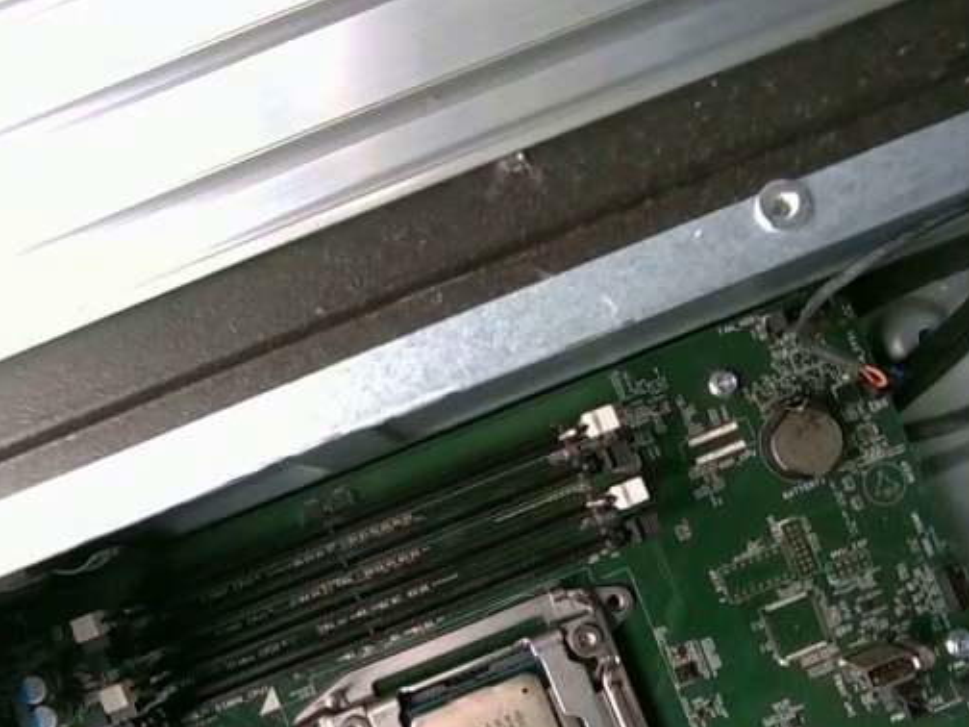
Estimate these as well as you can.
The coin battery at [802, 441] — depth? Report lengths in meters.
0.212 m
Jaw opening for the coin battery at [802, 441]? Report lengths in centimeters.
2.2 cm
